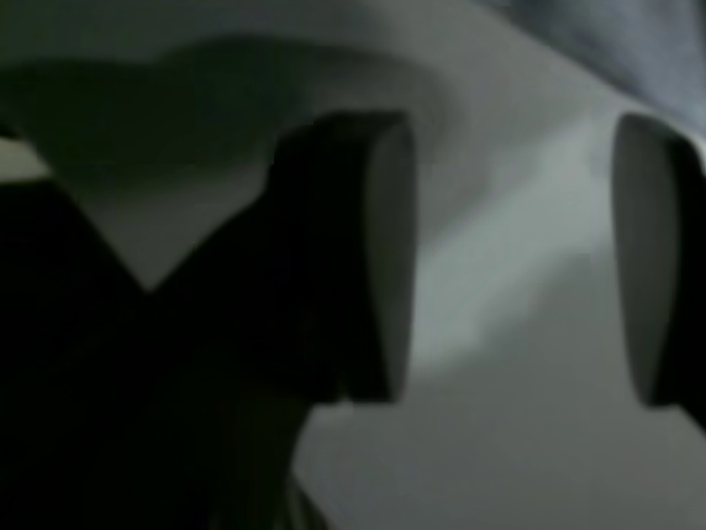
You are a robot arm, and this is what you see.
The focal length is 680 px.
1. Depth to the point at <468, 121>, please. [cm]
Somewhere near 13.3 centimetres.
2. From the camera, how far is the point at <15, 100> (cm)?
Somewhere near 11.3 centimetres.
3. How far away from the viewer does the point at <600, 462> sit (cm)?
Estimated at 24.6 centimetres.
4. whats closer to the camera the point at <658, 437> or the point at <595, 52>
I'd say the point at <595, 52>.
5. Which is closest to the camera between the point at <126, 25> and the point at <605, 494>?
the point at <126, 25>
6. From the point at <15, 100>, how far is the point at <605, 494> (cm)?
Around 24.4 centimetres.
